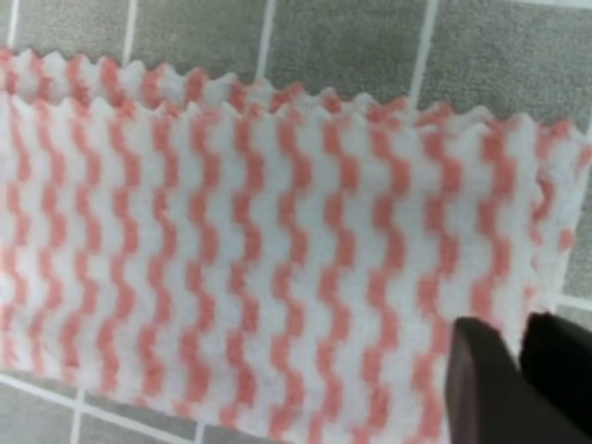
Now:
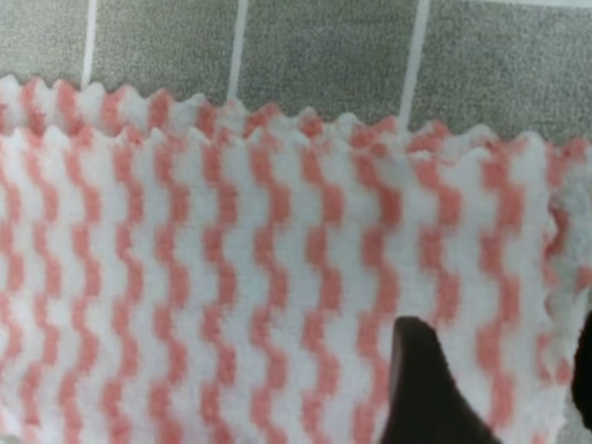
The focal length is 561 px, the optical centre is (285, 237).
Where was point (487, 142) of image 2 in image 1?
[485, 121]
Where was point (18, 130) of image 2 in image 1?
[66, 101]
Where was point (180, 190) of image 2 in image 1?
[213, 158]
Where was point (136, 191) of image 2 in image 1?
[172, 158]
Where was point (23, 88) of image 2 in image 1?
[68, 63]
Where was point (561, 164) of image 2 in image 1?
[549, 141]
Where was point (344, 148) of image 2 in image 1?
[361, 124]
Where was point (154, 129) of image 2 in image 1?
[190, 103]
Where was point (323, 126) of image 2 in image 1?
[341, 104]
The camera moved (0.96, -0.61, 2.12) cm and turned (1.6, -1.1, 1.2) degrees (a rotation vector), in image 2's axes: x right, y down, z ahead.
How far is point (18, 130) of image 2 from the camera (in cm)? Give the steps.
In image 1: (66, 101)
Lens distortion: small
Corrected for the turn = (66, 101) rotated by (-1.6, 1.1, -1.2) degrees = (77, 123)
Disparity in x = 77 − 18 = 59 px
Pixels from centre = 77 − 285 = -208 px
Depth = (focal length × move right − pixels from centre × move ahead) ÷ disparity = (561 × 0.96 − (-208) × 2.12) ÷ 59 = (538.56 − (-440.96)) ÷ 59 = 979.52 ÷ 59 = 16.6 cm
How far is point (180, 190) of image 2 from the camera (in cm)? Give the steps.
In image 1: (213, 158)
Lens distortion: small
Corrected for the turn = (213, 158) rotated by (-1.6, 1.1, -1.2) degrees = (223, 175)
Disparity in x = 223 − 180 = 43 px
Pixels from centre = 223 − 285 = -62 px
Depth = (focal length × move right − pixels from centre × move ahead) ÷ disparity = (561 × 0.96 − (-62) × 2.12) ÷ 43 = (538.56 − (-131.44)) ÷ 43 = 670 ÷ 43 = 15.6 cm
